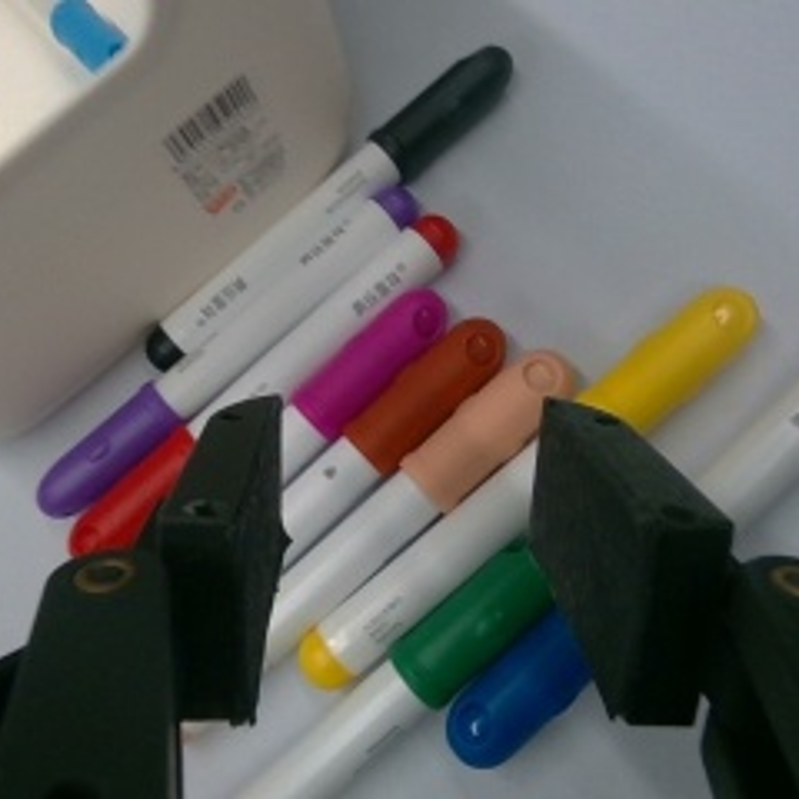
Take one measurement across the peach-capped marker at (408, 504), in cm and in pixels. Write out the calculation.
Physical span: about 1.4 cm
Edges: (388, 480), (427, 525)
Apparent span = sqrt((427 - 388)^2 + (525 - 480)^2) = 60 px
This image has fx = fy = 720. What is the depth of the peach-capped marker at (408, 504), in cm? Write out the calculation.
Depth = focal length * physical span / apparent span = 720 * 1.4 / 60 = 16.8 cm
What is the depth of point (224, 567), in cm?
7.4
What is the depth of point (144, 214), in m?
0.172
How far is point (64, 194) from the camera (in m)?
0.154
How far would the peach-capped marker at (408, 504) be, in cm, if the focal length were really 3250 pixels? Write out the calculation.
Depth = focal length * physical span / apparent span = 3250 * 1.4 / 60 = 75.8 cm
